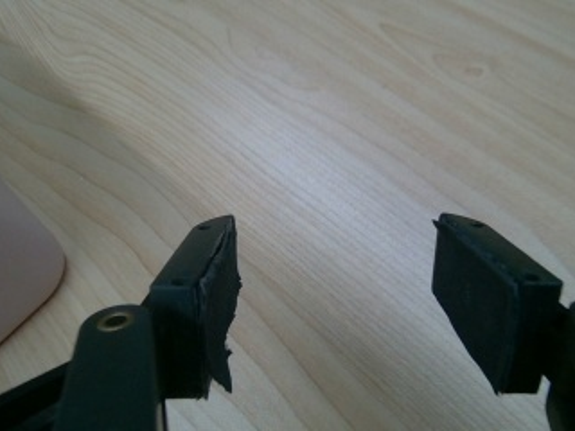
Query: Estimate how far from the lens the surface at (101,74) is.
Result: 9.5in
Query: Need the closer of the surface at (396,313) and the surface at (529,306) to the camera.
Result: the surface at (529,306)
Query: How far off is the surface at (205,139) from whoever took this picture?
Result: 8.2in
